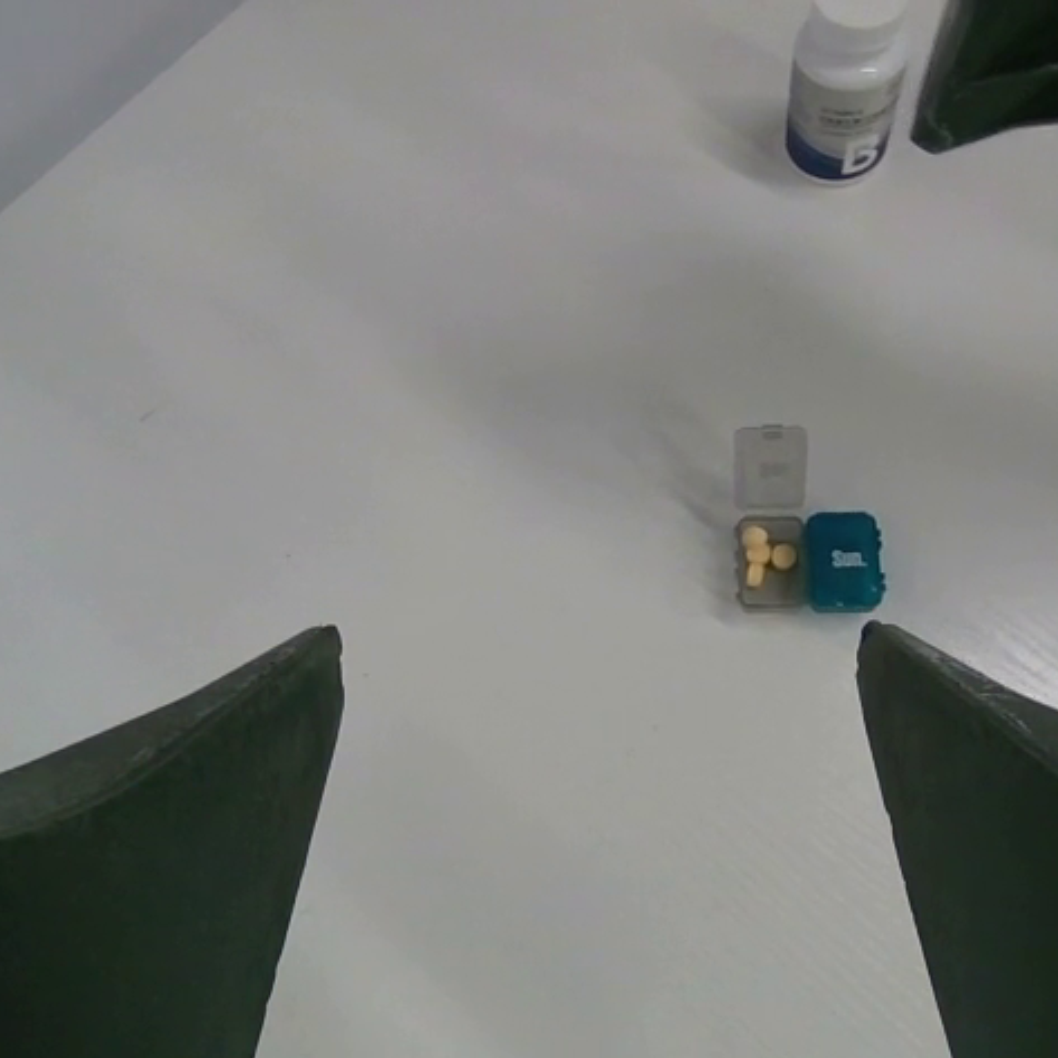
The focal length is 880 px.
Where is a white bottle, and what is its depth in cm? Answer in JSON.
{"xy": [851, 54], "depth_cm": 36.4}
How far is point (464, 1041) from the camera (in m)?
0.325
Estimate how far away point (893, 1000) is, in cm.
31.4
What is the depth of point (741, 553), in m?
0.363
